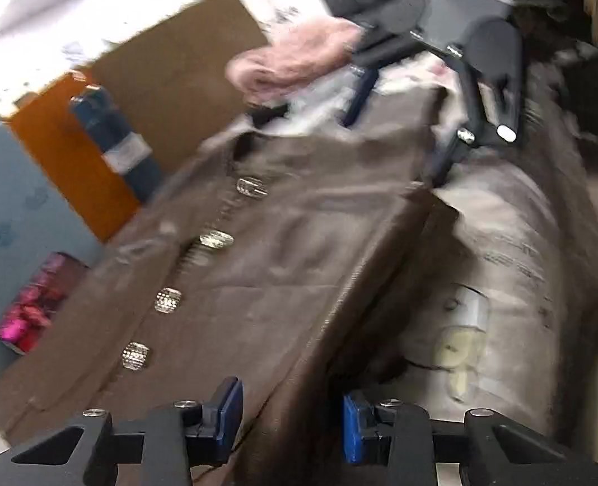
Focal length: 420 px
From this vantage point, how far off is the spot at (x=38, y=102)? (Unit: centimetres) 55.6
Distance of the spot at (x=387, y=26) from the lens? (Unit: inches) 11.5
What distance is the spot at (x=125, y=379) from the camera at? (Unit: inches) 10.1
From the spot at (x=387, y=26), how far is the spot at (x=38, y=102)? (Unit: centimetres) 56.0
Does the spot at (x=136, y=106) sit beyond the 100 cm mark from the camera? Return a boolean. false
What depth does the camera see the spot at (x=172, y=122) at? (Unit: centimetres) 75.2
